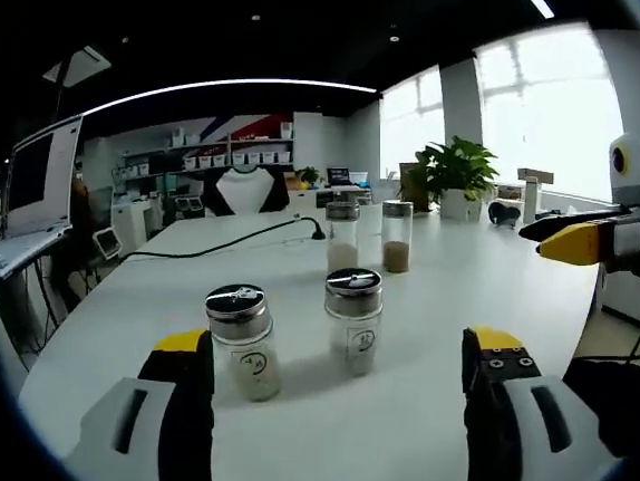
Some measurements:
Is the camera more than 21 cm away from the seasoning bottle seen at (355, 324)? No.
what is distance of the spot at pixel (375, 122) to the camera 410.0 cm.
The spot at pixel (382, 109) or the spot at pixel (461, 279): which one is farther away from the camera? The spot at pixel (382, 109).
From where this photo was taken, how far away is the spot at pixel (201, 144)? 421.4 cm.
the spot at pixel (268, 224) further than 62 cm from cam Yes.
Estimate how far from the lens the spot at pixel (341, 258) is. 37.2 cm.
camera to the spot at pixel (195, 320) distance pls 25.6 cm.
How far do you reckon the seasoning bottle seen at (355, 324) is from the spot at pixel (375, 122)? 471.8 cm.
